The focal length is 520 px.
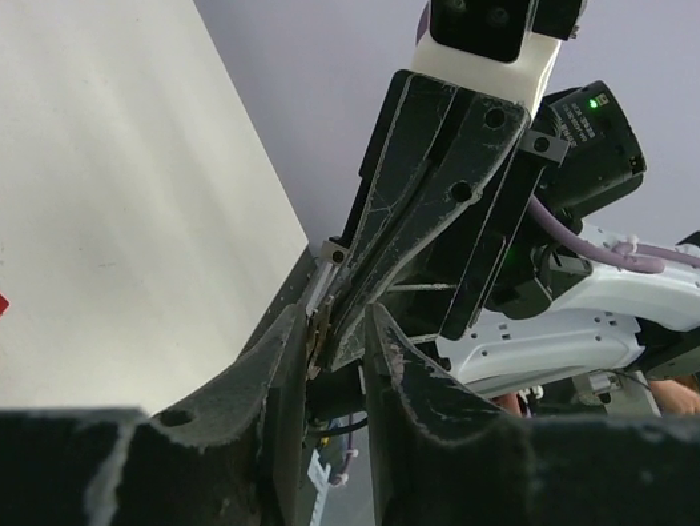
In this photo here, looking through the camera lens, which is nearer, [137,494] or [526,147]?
[137,494]

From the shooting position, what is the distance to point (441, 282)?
0.720 ft

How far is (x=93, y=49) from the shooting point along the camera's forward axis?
40.6 cm

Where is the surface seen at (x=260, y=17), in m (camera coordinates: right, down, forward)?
(-0.121, -0.329, 0.682)

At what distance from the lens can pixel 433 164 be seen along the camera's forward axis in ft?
0.648

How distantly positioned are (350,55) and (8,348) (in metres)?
0.563

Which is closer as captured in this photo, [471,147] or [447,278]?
[471,147]

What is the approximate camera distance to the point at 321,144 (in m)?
0.740

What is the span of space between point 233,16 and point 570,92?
1.798ft

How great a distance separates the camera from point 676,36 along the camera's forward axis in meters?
0.630

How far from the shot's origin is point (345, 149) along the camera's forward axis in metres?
0.740

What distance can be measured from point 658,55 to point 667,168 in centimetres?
14.8

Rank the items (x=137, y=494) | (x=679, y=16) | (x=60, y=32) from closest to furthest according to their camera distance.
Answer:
1. (x=137, y=494)
2. (x=60, y=32)
3. (x=679, y=16)

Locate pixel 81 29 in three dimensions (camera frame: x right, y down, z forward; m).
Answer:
(-0.213, -0.185, 0.399)

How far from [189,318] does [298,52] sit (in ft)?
1.438

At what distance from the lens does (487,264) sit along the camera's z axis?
218 mm

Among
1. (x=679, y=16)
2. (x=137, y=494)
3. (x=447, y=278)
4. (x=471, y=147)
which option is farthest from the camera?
(x=679, y=16)

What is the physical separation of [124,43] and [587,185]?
15.87 inches

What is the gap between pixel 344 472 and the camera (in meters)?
0.559

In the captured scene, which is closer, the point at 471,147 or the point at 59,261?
the point at 471,147

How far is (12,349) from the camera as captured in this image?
0.854 feet

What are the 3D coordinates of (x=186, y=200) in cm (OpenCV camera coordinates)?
(-14.7, -5.7, 46.5)

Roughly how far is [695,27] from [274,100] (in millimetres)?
540
